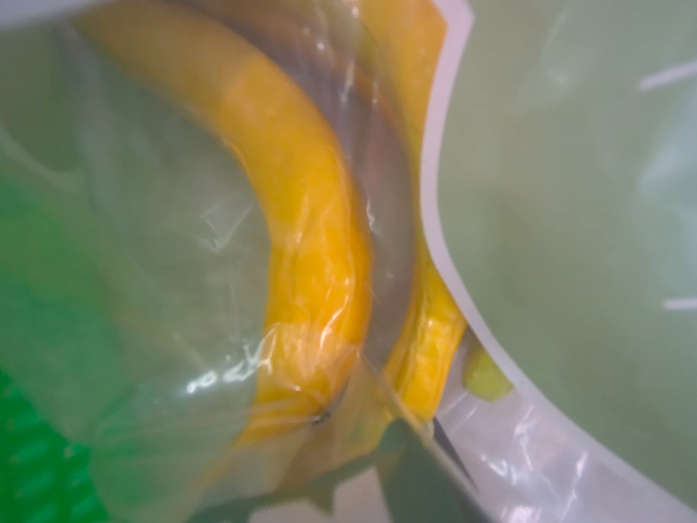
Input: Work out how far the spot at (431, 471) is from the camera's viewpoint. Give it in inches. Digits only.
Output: 2.9
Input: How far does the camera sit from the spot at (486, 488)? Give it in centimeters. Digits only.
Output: 15.8
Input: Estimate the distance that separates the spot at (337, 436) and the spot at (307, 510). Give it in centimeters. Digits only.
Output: 2.4
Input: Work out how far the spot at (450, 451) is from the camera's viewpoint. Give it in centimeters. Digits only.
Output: 12.5
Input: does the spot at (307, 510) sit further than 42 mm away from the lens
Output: yes
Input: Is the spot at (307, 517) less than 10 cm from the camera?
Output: yes
